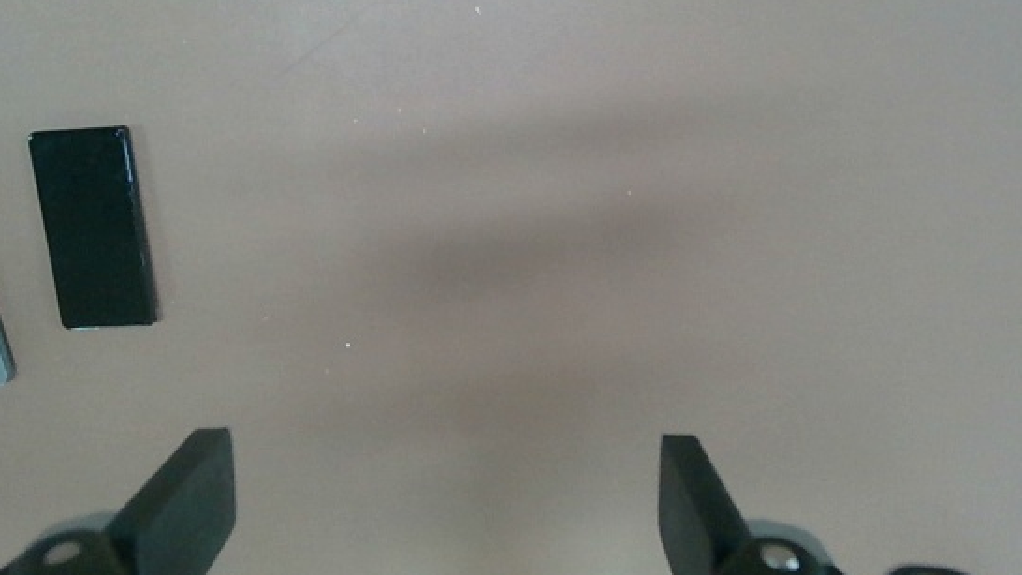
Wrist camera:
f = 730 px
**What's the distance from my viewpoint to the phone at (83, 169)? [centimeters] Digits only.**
54.6

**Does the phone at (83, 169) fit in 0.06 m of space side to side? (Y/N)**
N

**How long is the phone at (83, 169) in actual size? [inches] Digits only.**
6.2

